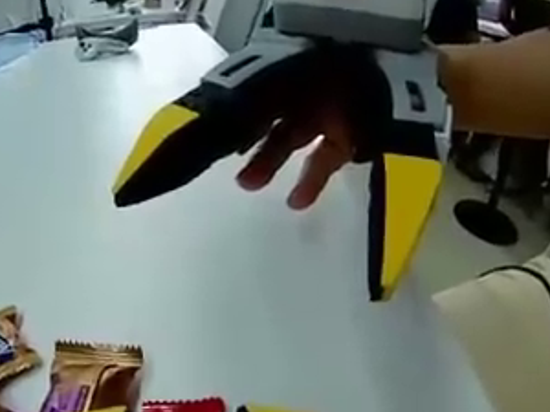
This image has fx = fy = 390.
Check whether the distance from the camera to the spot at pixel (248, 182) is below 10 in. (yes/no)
Yes.

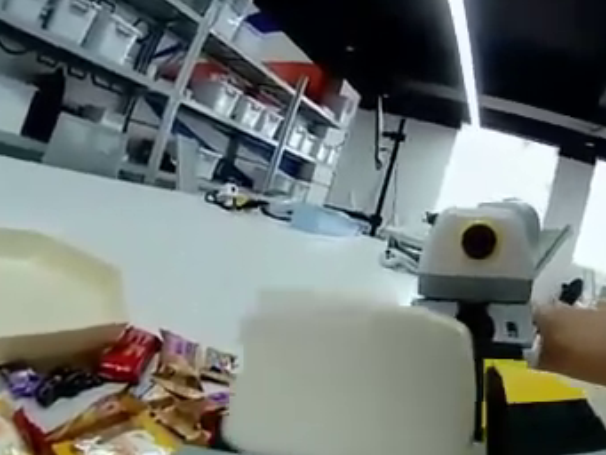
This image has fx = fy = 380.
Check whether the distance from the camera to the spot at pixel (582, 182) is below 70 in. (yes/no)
No.

